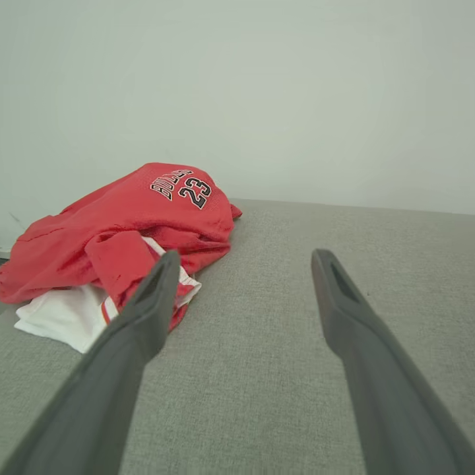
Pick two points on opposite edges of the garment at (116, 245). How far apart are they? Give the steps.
Physical size ≈ 25.7 cm
Edges: (9, 302), (222, 191)
Apparent size = √((222 - 9)² + (302 - 191)²) = 240 px
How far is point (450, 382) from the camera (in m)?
0.222
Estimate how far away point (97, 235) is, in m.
0.276
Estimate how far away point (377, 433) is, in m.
0.061
